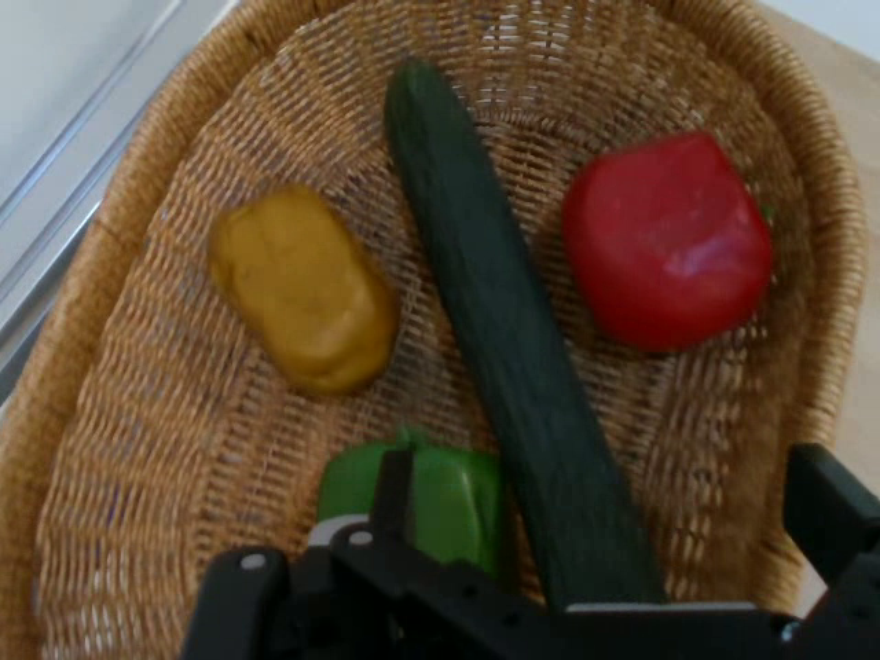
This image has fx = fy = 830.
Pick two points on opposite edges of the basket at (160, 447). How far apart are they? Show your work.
True span ≈ 27.4 cm
Opposite edges: (44, 329), (853, 329)
Apparent span = 853 − 44 = 809 px
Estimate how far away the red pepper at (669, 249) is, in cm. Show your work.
True span ≈ 7.0 cm
Opposite edges: (628, 151), (707, 337)
Apparent span = √((707 − 628)² + (337 − 151)²) = 202 px
Depth = focal length × true span / apparent span = 830 × 7.0 / 202 = 28.8 cm
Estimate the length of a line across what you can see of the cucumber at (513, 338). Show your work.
True span ≈ 3.6 cm
Opposite edges: (462, 356), (556, 323)
Apparent span = √((556 − 462)² + (356 − 323)²) = 100 px
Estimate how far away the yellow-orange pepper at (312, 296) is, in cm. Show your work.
True span ≈ 8.4 cm
Opposite edges: (244, 206), (373, 377)
Apparent span = √((373 − 244)² + (377 − 206)²) = 214 px
Depth = focal length × true span / apparent span = 830 × 8.4 / 214 = 32.6 cm
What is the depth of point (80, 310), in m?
0.312
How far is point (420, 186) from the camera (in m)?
0.329
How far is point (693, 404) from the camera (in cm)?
31.7
